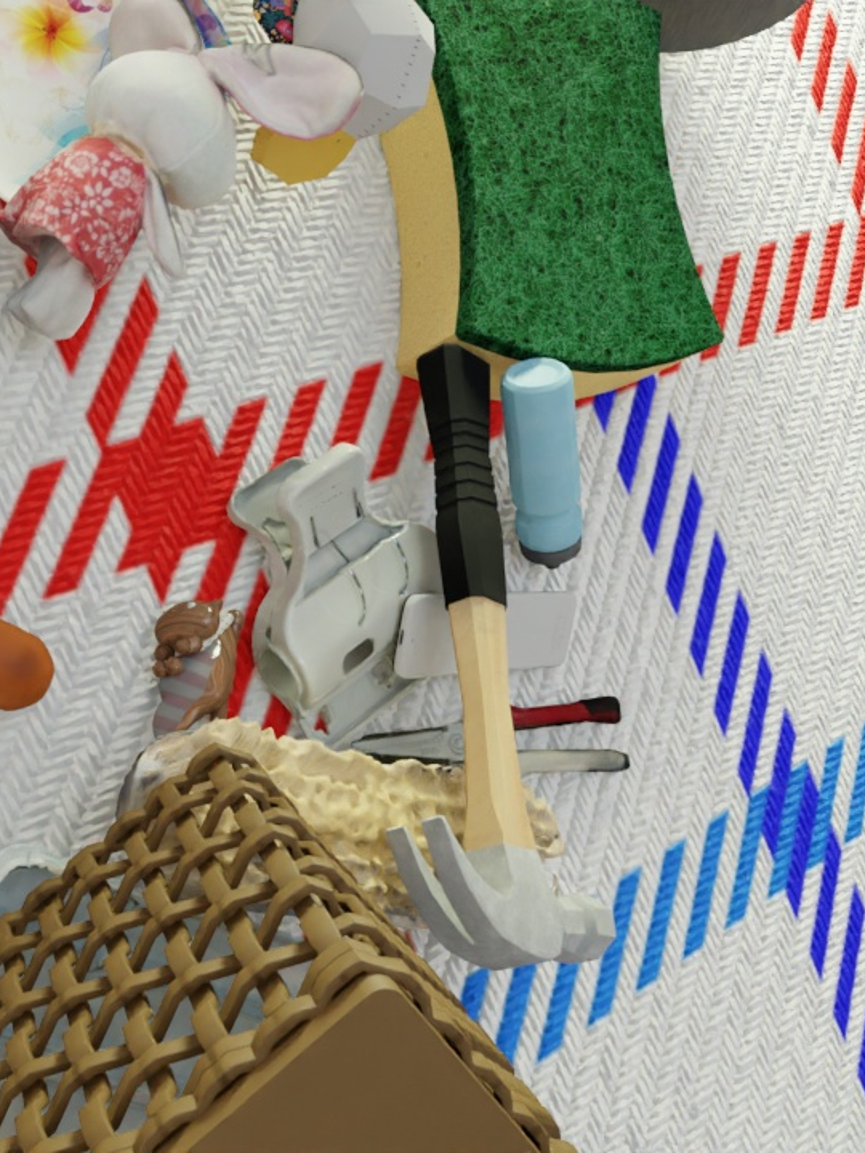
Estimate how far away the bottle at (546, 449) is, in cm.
83.8
